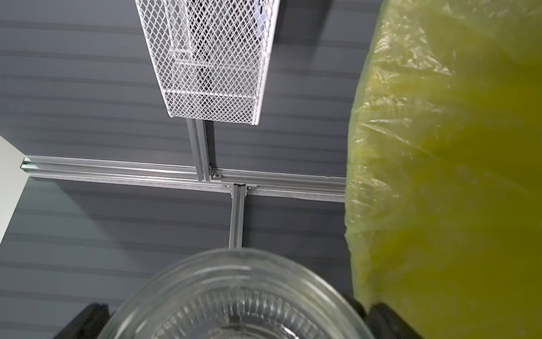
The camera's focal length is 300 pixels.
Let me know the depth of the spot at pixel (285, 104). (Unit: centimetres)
Around 52.9cm
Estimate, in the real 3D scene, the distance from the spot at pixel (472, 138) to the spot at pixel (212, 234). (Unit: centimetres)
Around 62.0cm
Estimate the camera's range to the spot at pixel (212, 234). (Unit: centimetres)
Around 72.2cm
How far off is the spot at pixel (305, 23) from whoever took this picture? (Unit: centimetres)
Around 38.3cm
